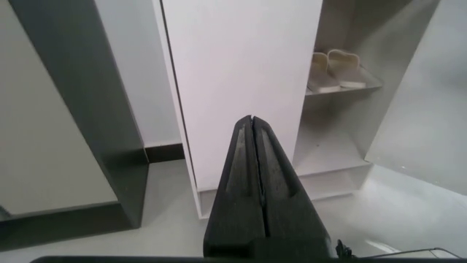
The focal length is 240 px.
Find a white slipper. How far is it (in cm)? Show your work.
Location: (344, 61)
Edge pixels: (327, 68), (360, 68)
Apparent size = 360 − 327 = 33 px
Actual size ≈ 8.6 cm
Depth = focal length × actual size / apparent size = 240 × 8.6 / 33 = 62.5 cm
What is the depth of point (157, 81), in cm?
69.7
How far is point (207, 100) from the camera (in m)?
0.444
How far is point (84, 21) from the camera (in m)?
0.488
